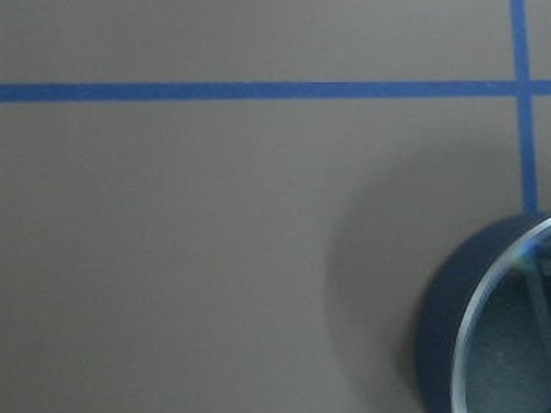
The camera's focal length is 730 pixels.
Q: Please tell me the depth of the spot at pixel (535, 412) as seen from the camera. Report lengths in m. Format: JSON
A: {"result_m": 0.420}
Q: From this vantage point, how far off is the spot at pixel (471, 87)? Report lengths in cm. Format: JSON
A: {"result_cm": 44.6}
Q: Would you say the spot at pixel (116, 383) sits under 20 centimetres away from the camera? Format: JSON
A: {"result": false}
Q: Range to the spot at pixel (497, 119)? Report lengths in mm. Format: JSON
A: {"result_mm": 447}
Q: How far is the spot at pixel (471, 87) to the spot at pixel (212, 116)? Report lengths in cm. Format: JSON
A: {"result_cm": 16.0}
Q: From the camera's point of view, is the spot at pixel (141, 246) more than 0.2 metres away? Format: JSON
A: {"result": true}
